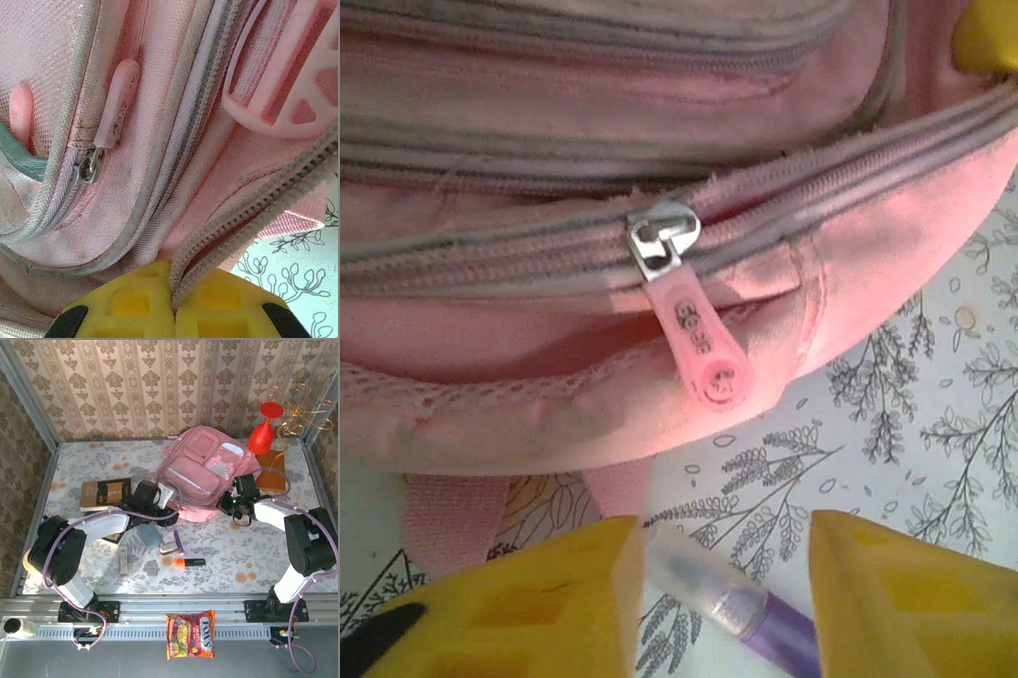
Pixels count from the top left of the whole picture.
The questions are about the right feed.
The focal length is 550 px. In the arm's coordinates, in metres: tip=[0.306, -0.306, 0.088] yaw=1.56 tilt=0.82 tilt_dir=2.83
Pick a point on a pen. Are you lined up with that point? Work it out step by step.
Pen: at (747, 621)
Where the gripper would land, going straight down: (655, 534)
Offset right in the image ≈ 0.027 m
Offset up in the image ≈ -0.024 m
Image right, in the arm's axes = (cos(yaw), sin(yaw)) = (cos(1.56), sin(1.56)) = (0.011, 1.000)
Image up, in the arm's axes = (-sin(yaw), cos(yaw)) = (-1.000, 0.011)
Move = offset right * image right + offset up * image up = 0.027 * (0.011, 1.000) + (-0.024) * (-1.000, 0.011) = (0.024, 0.027) m
New position = tip + move = (0.306, -0.306) + (0.024, 0.027) = (0.330, -0.279) m
Distance to move = sqrt(0.024^2 + 0.027^2) = 0.036 m
Lined up (within 0.02 m)? 0.036 >= 0.02, so no
